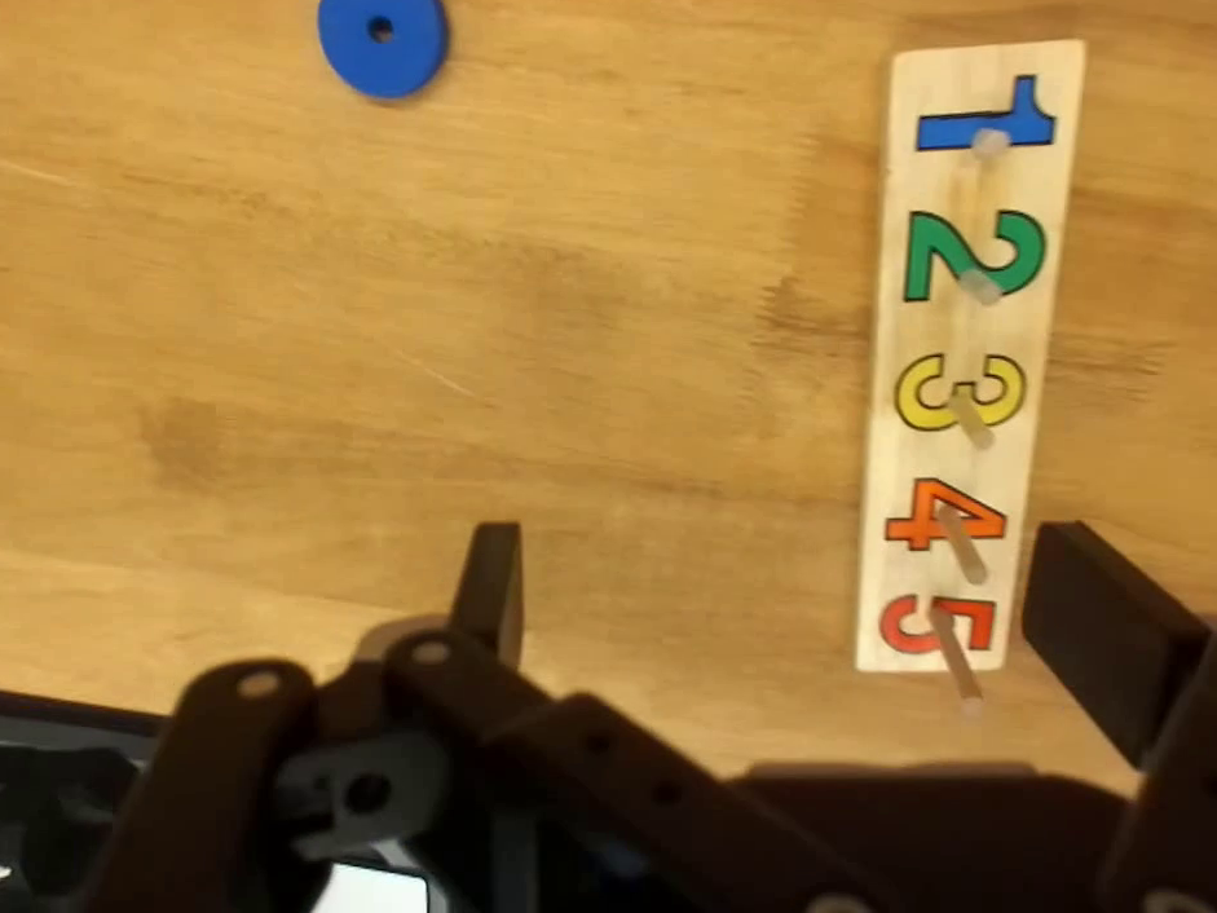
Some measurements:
the wooden peg board seen at (974, 206) tip-to-tip length	21.6 cm.
the wooden peg board seen at (974, 206) depth from viewpoint	29.1 cm.
the wooden peg board seen at (974, 206) measured width	5.4 cm.
